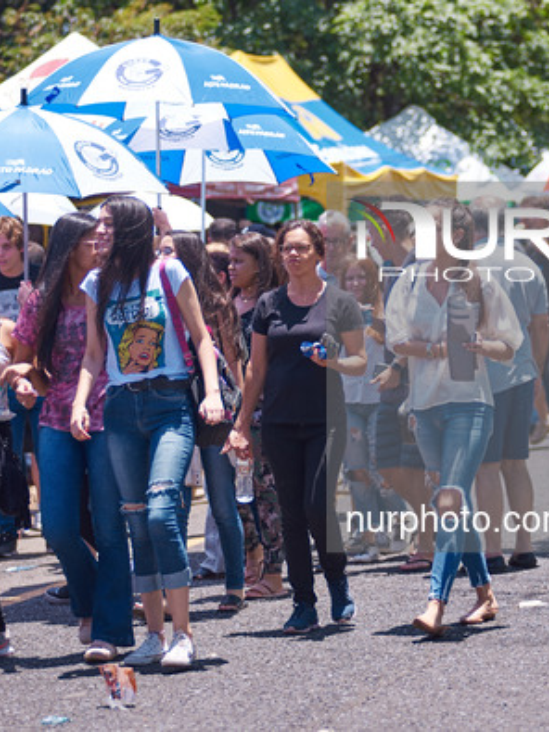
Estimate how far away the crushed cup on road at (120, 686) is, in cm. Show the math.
Opposite edges: (117, 664), (117, 708)
True span ~ 16.6 cm
Span in the image = 708 - 664 = 44 px
Focal length ~ 2850 px
Depth = focal length * true span / span in the image = 2850 * 16.6 / 44 = 1075.2 cm
